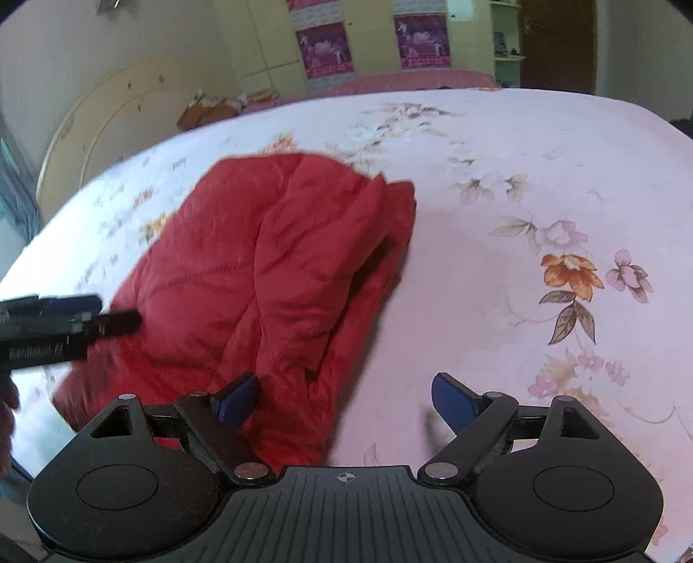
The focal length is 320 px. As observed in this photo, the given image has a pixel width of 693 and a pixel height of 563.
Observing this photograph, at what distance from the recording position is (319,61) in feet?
6.55

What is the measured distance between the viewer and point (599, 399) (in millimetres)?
155

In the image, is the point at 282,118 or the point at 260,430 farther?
the point at 282,118

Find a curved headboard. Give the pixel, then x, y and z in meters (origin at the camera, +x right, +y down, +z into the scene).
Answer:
(113, 138), at (-1.170, -0.807, 1.138)

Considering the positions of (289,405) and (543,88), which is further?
(543,88)

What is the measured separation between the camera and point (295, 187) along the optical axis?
235 millimetres

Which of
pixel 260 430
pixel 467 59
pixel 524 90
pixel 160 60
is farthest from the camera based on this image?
pixel 467 59

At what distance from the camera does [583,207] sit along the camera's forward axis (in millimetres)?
272

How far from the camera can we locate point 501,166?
13.66 inches

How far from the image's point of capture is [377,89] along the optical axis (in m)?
1.47

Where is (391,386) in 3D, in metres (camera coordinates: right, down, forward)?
(0.028, 0.056, 0.202)

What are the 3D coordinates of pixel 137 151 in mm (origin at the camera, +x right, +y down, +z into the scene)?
(-1116, -790, 1311)

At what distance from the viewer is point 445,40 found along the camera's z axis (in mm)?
1703

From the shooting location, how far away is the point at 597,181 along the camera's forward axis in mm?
295

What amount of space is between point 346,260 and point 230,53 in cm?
284.2

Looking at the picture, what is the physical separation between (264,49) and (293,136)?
7.420 ft

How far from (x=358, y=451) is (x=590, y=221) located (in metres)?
0.31

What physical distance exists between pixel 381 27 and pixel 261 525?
2645 mm
